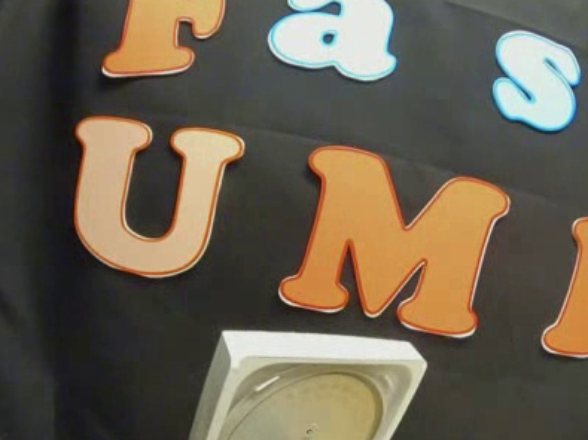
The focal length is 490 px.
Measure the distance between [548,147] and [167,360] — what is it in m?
0.839

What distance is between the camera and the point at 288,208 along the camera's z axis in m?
0.787

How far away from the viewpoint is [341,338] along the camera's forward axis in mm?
437

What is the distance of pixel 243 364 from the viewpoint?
35.8 cm

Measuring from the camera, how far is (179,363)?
31.90 inches

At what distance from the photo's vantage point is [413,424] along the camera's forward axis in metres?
0.775

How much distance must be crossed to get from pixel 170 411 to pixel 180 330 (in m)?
0.191

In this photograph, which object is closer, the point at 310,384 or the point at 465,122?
the point at 310,384

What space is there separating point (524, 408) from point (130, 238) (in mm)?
829

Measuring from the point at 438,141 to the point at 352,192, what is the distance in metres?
0.186

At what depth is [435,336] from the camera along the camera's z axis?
77.9 cm

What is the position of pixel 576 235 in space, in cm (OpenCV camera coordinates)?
(53.3, 1.4, 78.4)

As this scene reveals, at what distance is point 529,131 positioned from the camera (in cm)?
79.1

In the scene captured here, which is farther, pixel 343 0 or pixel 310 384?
pixel 343 0

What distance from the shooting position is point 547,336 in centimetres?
77.9

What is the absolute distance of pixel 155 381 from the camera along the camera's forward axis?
0.818 m

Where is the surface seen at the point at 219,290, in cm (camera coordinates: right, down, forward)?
(-12.7, 13.6, 79.7)

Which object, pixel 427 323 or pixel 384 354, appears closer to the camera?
pixel 384 354

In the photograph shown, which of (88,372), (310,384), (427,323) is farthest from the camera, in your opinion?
(88,372)

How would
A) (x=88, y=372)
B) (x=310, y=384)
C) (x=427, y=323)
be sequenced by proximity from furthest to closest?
1. (x=88, y=372)
2. (x=427, y=323)
3. (x=310, y=384)

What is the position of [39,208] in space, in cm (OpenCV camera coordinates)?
(-49.3, -3.8, 83.5)

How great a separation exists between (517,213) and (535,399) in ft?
1.328

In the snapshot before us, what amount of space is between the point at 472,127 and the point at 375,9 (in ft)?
0.989
